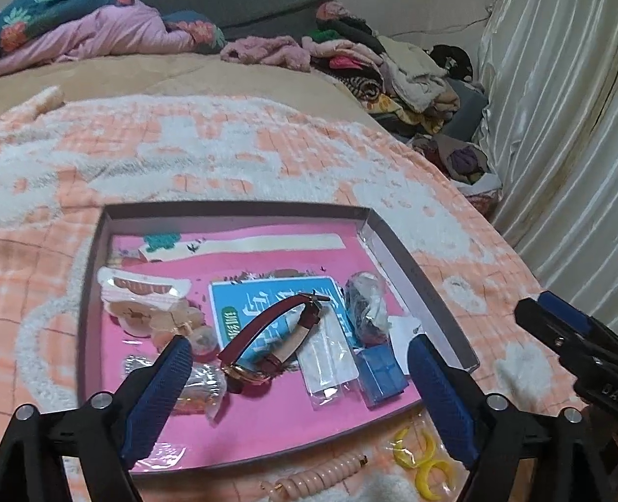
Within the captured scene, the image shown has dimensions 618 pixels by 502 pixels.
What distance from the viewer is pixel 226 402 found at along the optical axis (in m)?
0.18

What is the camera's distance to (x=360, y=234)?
0.37 metres

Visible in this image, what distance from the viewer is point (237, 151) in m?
0.45

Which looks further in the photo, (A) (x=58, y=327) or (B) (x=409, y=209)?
(B) (x=409, y=209)

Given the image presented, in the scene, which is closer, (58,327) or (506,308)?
(58,327)

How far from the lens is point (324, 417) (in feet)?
0.64

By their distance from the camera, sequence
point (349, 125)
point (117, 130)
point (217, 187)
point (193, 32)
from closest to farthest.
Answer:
point (217, 187) → point (117, 130) → point (349, 125) → point (193, 32)

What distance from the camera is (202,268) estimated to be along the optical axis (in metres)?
0.26

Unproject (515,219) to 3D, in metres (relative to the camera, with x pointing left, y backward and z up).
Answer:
(-1.089, -1.318, 0.176)

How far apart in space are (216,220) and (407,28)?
232.2 cm

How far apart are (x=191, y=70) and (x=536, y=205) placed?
64.38 inches

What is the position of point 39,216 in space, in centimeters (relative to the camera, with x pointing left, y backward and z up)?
(28.3, -22.2, 4.0)

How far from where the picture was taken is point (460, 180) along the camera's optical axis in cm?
136.6

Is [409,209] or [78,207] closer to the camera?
[78,207]

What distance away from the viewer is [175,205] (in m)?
0.27

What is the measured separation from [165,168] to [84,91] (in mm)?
511

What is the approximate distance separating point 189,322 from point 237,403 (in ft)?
0.21

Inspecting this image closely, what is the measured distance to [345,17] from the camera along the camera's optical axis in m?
1.47

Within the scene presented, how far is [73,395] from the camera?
0.467 feet

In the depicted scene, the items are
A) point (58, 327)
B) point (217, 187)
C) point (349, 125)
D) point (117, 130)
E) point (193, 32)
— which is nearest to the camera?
point (58, 327)

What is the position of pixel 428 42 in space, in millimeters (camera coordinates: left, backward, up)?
(-881, -1694, 1523)

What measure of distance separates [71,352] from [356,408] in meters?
0.22

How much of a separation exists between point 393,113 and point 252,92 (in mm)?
1048
